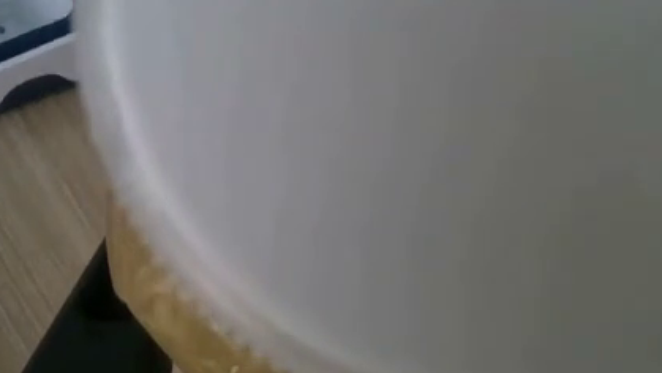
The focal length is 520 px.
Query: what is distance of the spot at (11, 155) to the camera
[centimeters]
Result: approximately 28.2 cm
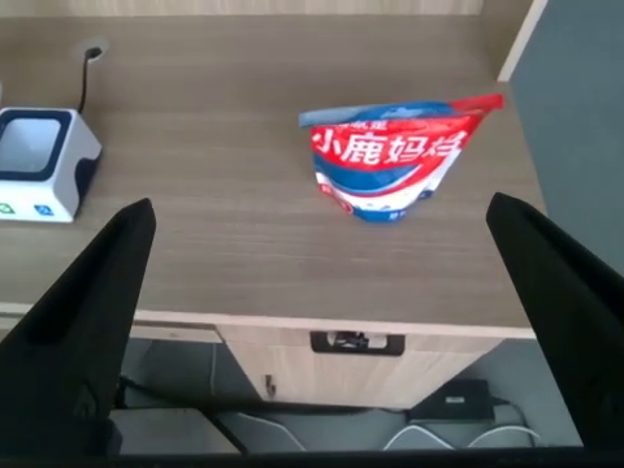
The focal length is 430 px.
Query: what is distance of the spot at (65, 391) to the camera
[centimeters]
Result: approximately 6.9 cm
